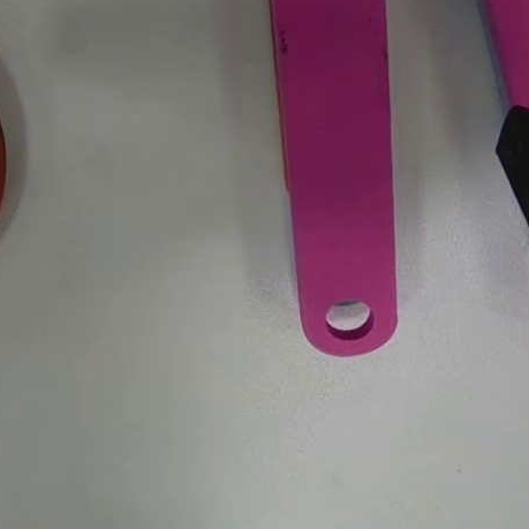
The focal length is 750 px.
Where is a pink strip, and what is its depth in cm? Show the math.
Pixel: (339, 156)
Opposite edges: (277, 56), (385, 49)
Apparent size = √((385 - 277)² + (56 - 49)²) = 108 px
Real size ≈ 2.0 cm
Distance = focal length × real size / apparent size = 750 × 2.0 / 108 = 13.9 cm
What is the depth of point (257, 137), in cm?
15.2
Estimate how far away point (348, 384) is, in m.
0.171
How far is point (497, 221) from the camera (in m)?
0.155
